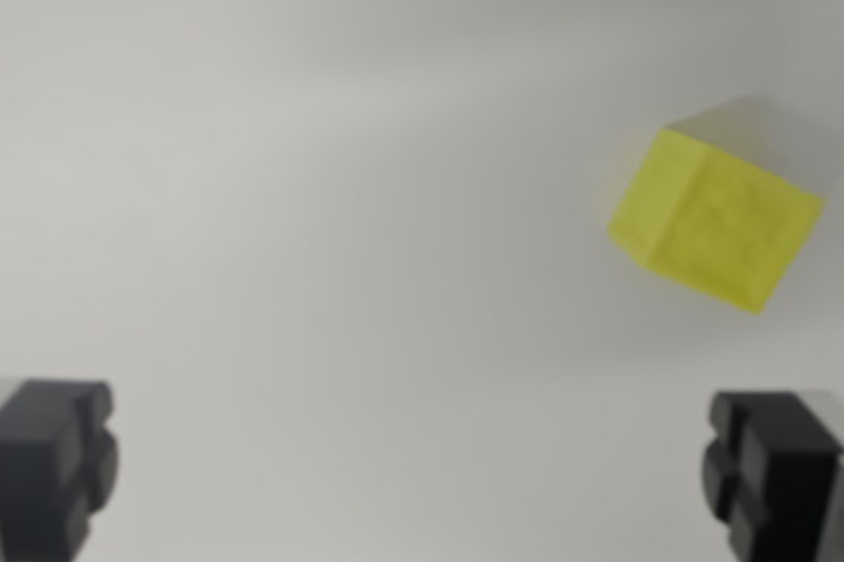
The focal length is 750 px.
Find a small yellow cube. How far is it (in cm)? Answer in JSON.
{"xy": [706, 218], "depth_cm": 30.1}
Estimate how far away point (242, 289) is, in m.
0.359
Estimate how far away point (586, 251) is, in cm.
35.8
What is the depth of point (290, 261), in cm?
35.6
